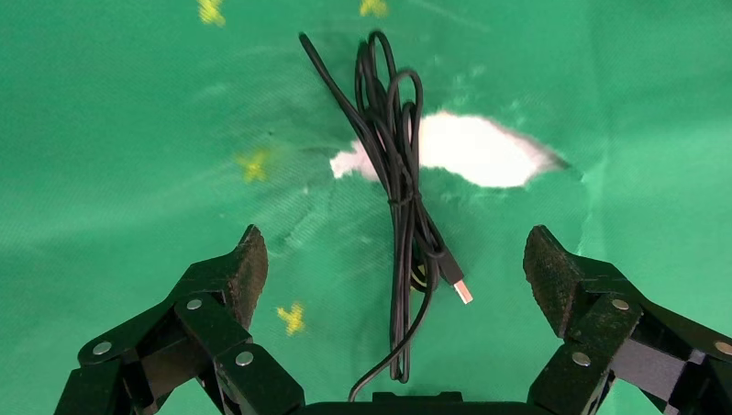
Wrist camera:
how far is pixel 105,377 from pixel 103,330 in real life
Answer in cm. Tell me briefly.
Answer:
12.8 cm
Quick one: pixel 105,377 or pixel 637,281, which is farther out from the camera? Answer in a sentence.
Answer:
It would be pixel 637,281.
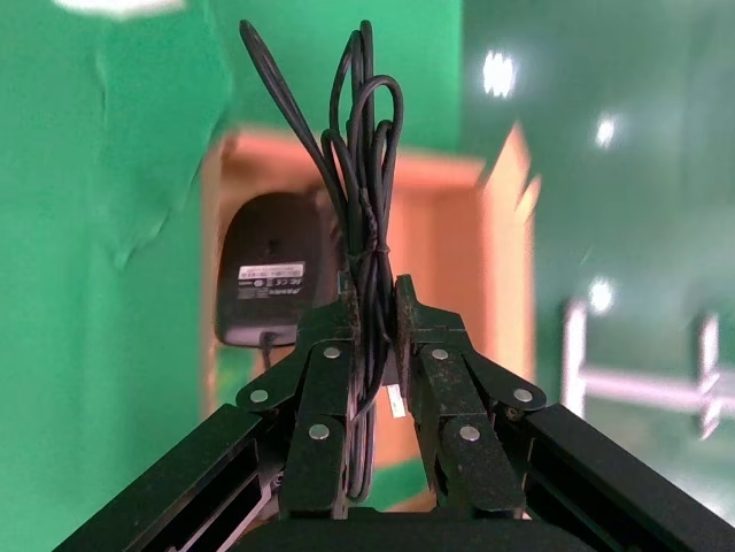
how far is pixel 713,131 from pixel 262,214 in real life
Answer in cm. Tell me briefly.
Answer:
70.8 cm
Quick one: pixel 440,47 or pixel 262,214, which is farther out from the camera? Answer in a sentence.
Answer:
It would be pixel 440,47.
